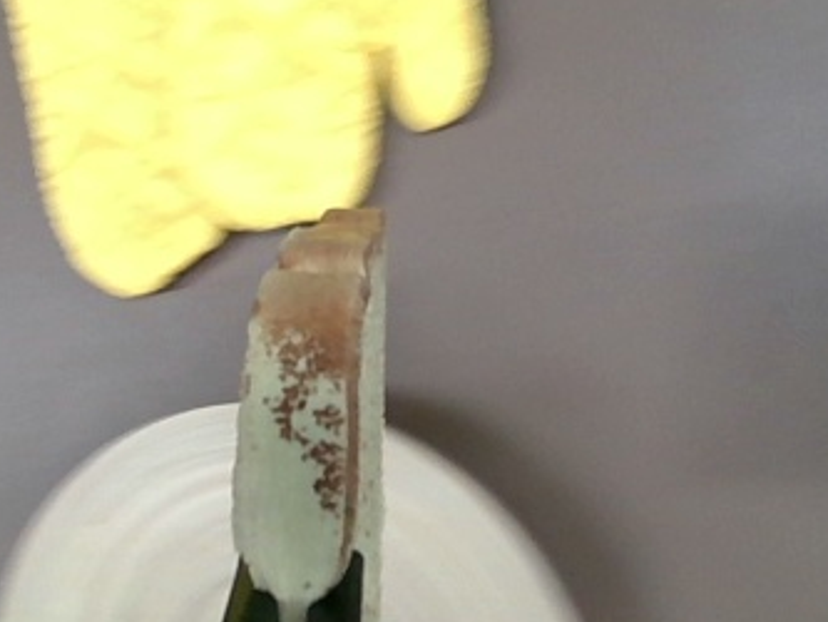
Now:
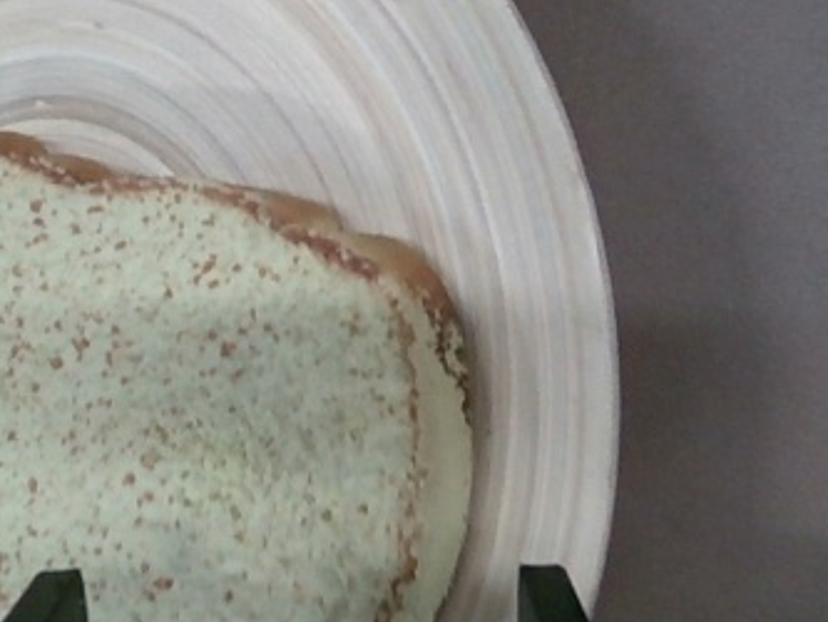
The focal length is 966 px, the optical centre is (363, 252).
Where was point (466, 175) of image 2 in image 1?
[500, 592]
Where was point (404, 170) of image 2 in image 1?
[469, 589]
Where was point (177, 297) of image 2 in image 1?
out of view
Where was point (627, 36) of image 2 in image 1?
[551, 493]
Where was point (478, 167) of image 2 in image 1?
[505, 588]
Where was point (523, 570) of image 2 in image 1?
on the gripper
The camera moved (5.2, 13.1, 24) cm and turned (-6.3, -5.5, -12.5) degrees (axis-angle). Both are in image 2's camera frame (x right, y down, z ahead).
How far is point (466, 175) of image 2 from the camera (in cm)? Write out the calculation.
Same point in image 1: (500, 592)
Lens distortion: small
With the camera's turn undone = (500, 592) rotated by (6.3, 5.5, 12.5) degrees = (525, 512)
Shift in y = 512 - 175 = 337 px
Pixels from centre = 512 - 252 = 260 px
Depth = (focal length · move down - pixels from centre · move ahead) / shift = (966 · 13.1 - 260 · 24) / 337 = (12654.6 - 6240) / 337 = 6414.6 / 337 = 19.0 cm
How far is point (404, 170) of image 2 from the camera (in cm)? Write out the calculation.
Same point in image 1: (469, 589)
Lens distortion: small
With the camera's turn undone = (469, 589) rotated by (6.3, 5.5, 12.5) degrees = (495, 502)
Shift in y = 502 - 170 = 332 px
Pixels from centre = 502 - 252 = 250 px
Depth = (focal length · move down - pixels from centre · move ahead) / shift = (966 · 13.1 - 250 · 24) / 332 = (12654.6 - 6000) / 332 = 6654.6 / 332 = 20.0 cm
